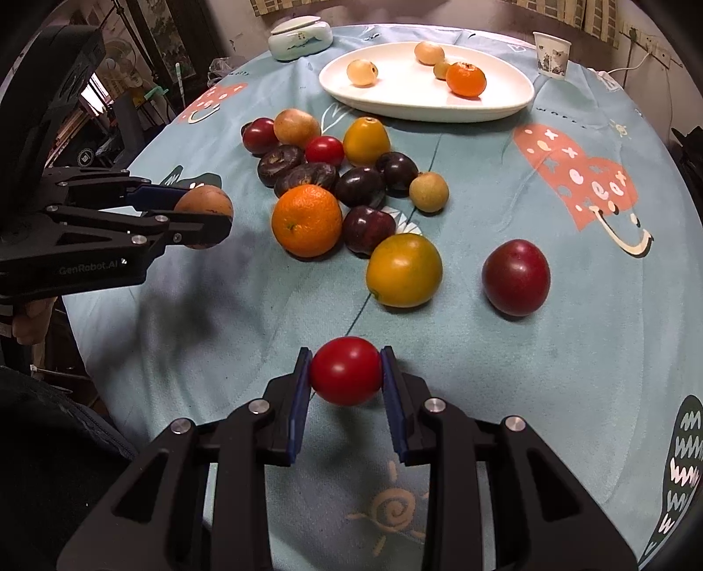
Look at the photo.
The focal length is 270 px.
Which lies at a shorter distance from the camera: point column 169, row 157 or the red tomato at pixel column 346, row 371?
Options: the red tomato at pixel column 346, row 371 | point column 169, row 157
the red tomato at pixel column 346, row 371
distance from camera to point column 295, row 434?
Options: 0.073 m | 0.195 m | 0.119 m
0.073 m
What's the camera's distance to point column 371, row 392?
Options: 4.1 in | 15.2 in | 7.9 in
4.1 in
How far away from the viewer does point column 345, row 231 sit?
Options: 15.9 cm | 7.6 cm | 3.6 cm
15.9 cm
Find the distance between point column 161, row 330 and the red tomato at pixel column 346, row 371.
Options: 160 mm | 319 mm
160 mm
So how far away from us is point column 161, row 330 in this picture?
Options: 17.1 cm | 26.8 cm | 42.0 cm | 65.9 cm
17.1 cm
